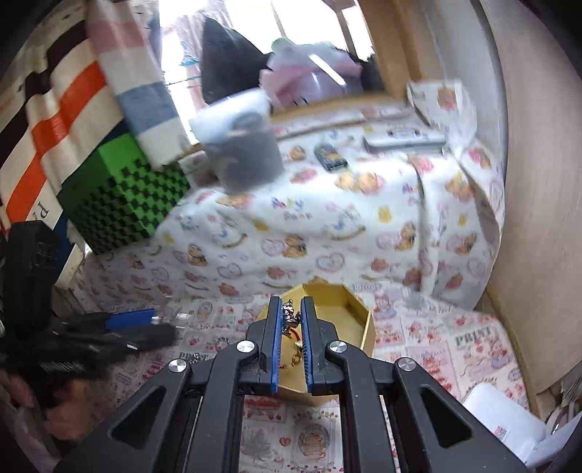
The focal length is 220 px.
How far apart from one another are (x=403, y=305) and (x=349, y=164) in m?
0.17

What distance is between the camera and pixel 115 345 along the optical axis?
97 mm

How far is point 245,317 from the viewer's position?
11.13 inches

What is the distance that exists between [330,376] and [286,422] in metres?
0.15

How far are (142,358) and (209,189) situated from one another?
0.28 m

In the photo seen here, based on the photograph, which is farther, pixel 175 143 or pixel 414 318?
pixel 175 143

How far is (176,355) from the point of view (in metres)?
0.25

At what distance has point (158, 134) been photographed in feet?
0.72

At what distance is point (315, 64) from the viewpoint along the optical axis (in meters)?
0.28

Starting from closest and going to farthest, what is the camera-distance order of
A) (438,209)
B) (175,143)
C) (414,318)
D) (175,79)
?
(438,209) → (414,318) → (175,143) → (175,79)

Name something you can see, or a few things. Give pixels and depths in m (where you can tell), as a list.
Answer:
- green checkered box (124,204): 0.207 m
- grey cup (247,160): 0.216 m
- charm (290,314)
- white box (502,418)
- remote (404,140): 0.201 m

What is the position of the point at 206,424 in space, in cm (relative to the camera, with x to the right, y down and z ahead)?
(-2.2, 4.7, 4.1)

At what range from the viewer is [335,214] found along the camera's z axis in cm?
21.5

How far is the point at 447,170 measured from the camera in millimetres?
172

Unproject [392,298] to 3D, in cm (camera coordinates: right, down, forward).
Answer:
(12.3, 6.4, 24.6)

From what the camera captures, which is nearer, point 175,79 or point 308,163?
point 308,163

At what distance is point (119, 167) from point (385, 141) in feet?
1.00

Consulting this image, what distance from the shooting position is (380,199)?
0.663 feet
